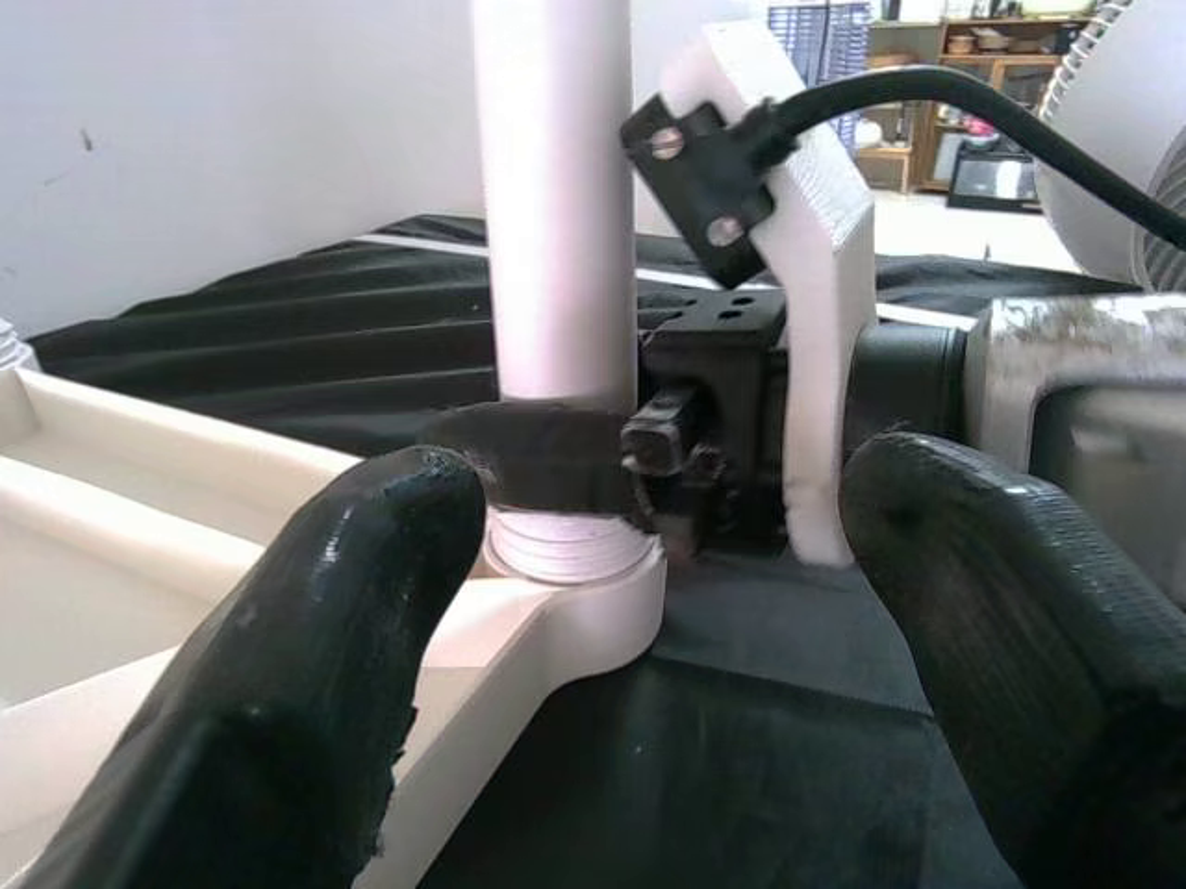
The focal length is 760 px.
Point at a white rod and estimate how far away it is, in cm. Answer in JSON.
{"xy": [549, 56], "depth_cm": 18.4}
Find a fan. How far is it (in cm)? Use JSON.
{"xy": [1118, 87], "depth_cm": 40.9}
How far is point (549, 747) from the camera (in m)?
0.238
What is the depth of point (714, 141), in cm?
15.8
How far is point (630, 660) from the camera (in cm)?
26.6
